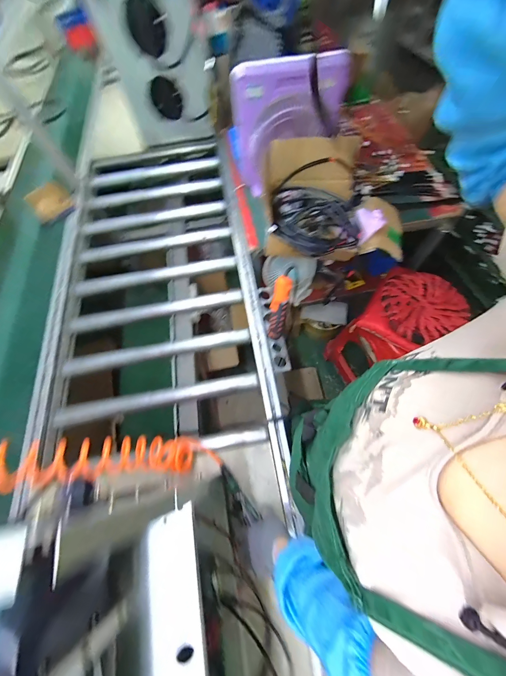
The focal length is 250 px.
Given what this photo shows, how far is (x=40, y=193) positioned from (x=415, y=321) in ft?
4.511

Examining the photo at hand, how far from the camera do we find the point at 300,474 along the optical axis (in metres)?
0.460

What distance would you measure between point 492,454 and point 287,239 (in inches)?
26.11

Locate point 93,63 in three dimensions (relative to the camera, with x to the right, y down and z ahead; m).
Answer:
(-1.071, -1.838, 1.691)

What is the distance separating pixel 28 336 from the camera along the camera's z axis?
2.930 ft

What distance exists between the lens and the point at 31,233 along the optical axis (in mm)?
973

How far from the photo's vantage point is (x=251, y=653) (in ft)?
1.526

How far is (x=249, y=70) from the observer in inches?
26.17

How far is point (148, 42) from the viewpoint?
865mm

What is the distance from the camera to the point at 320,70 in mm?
662

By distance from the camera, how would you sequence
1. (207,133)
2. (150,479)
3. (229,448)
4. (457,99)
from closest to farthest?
(457,99)
(150,479)
(229,448)
(207,133)

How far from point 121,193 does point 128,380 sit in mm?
875

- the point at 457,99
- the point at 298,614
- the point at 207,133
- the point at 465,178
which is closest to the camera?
the point at 457,99

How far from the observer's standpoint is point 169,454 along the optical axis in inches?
23.12

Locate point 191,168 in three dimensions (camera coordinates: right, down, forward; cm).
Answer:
(-26.9, -74.5, 111.1)

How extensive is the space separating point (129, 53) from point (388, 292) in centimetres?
122.8

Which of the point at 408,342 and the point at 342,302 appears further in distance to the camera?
the point at 342,302

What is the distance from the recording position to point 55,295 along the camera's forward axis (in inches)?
33.92

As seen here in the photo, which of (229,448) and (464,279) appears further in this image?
(464,279)

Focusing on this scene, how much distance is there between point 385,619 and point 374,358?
93.8cm

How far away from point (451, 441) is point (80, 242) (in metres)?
1.172

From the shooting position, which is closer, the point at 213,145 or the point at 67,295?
the point at 67,295

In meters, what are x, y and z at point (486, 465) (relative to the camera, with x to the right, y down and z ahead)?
(0.152, 0.083, 0.165)
